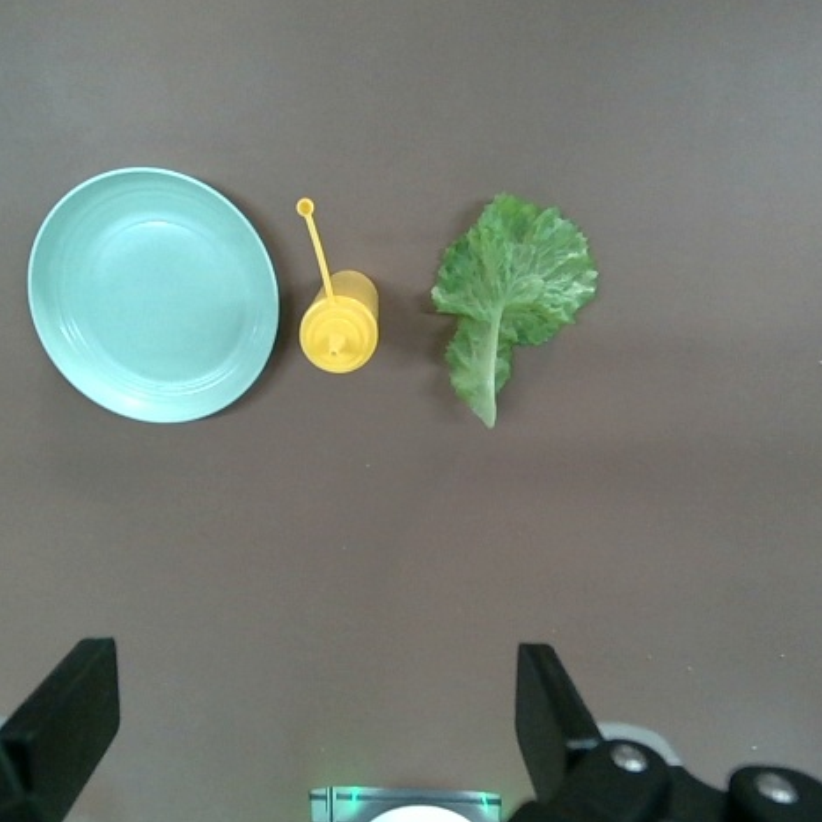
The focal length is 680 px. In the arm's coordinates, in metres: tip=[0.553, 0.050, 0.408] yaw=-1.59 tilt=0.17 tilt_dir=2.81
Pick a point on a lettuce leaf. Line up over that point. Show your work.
Lettuce leaf: pixel (509, 294)
Going straight down, the gripper lands at: (375, 347)
Gap right in the picture ≈ 0.104 m
Gap up in the picture ≈ 0.045 m
Picture right, in the arm's axes = (cos(yaw), sin(yaw)) = (cos(-1.59), sin(-1.59)) = (-0.019, -1.000)
Picture up, in the arm's axes = (-sin(yaw), cos(yaw)) = (1.000, -0.019)
Move = gap right · picture right + gap up · picture up = 0.104 · (-0.019, -1.000) + 0.045 · (1.000, -0.019) = (0.043, -0.105) m
New position = tip + move = (0.553, 0.050) + (0.043, -0.105) = (0.596, -0.055) m
Distance to move = √(0.043² + (-0.105)²) = 0.113 m
Already lined up (within 0.02 m)? 0.113 ≥ 0.02, so no
